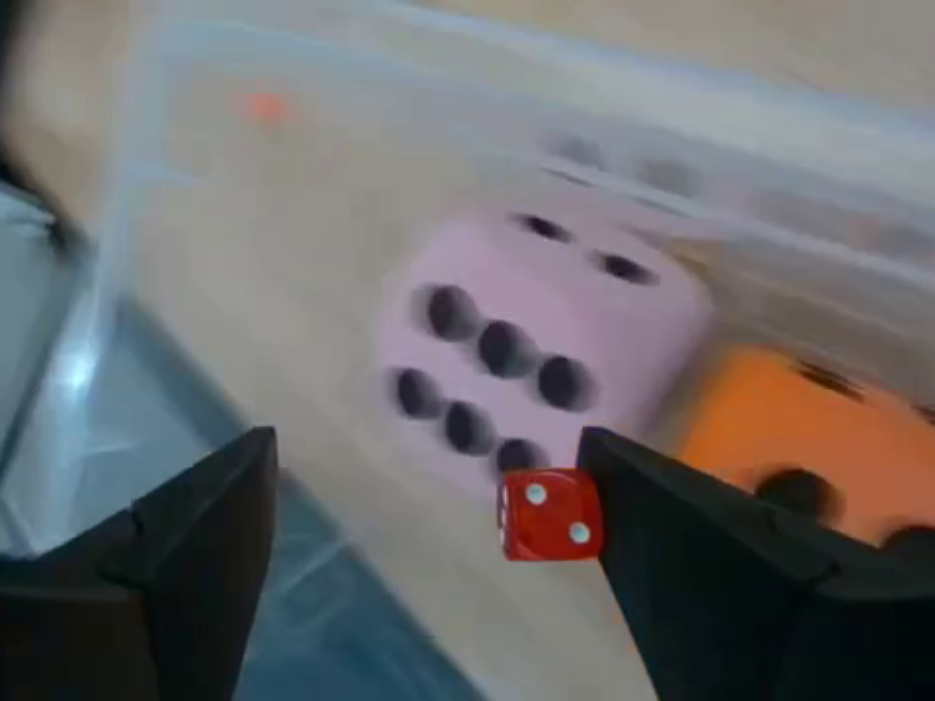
Operator: For my lab report, what is the width of the tiny red die located at 548,516?
Robot: 15 mm
Operator: Work out how far the tiny red die located at 548,516 is from the camera's viewpoint.
Robot: 95 mm
